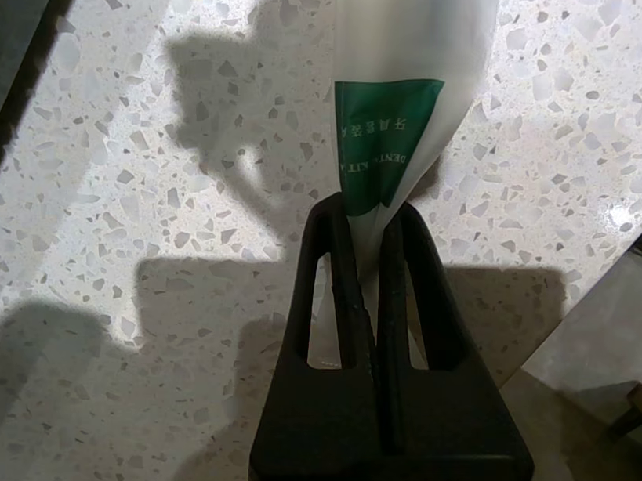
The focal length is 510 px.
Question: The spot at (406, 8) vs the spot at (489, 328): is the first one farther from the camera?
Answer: No

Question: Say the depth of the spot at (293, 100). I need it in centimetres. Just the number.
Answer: 12.1

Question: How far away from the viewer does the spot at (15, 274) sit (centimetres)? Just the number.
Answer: 13.7

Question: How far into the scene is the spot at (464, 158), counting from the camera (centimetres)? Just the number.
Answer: 12.4

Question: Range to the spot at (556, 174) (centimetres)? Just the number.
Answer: 12.5

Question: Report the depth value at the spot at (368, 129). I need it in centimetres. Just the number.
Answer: 11.9

